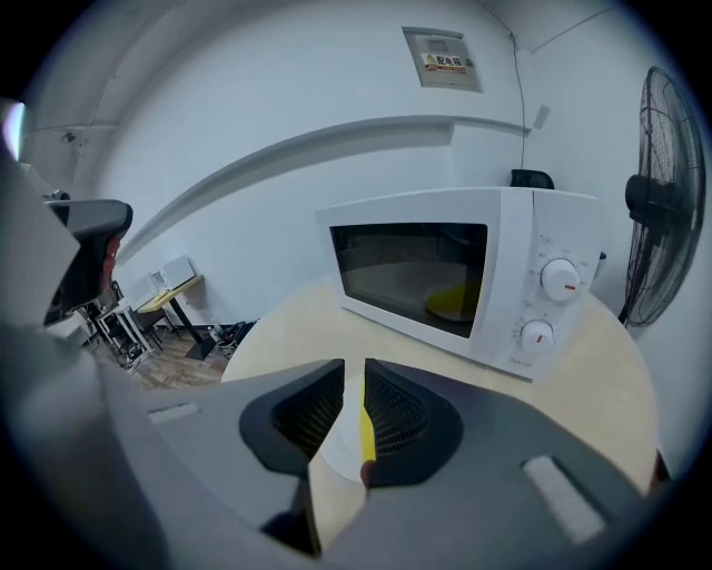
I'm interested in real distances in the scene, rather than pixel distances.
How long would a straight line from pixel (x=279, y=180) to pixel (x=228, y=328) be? 1638 millimetres.
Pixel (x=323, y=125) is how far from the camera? 758 millimetres.
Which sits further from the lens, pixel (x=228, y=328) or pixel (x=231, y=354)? Pixel (x=228, y=328).
